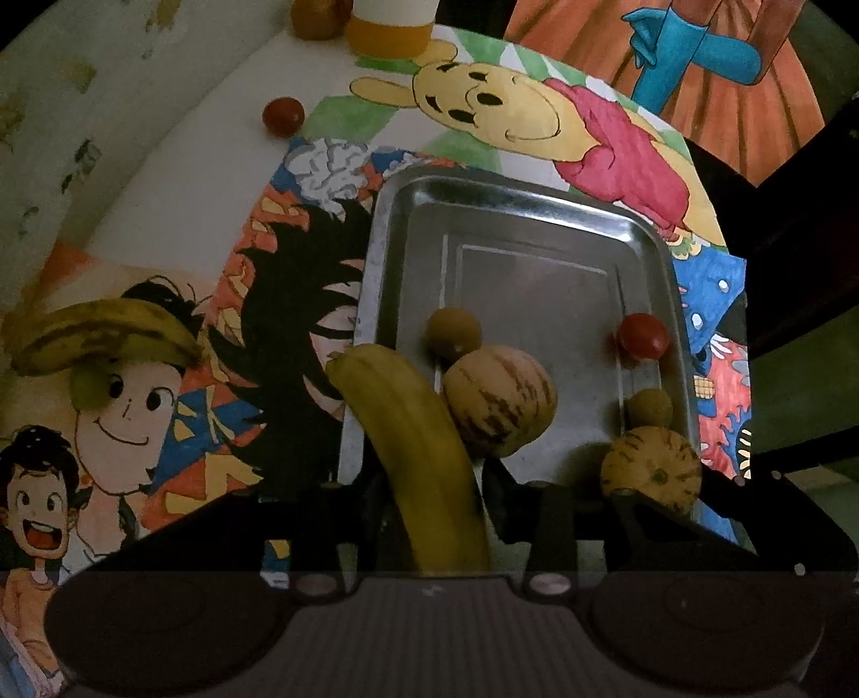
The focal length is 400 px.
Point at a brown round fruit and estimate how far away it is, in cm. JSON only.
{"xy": [451, 333], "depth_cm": 19.1}
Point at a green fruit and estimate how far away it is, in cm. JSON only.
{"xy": [648, 408], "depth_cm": 19.6}
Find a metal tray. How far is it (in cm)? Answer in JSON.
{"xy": [550, 270], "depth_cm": 23.8}
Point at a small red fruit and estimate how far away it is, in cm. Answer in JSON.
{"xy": [642, 333], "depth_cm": 21.0}
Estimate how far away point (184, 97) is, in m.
0.22
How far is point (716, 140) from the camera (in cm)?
51.9
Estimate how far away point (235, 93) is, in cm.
25.0
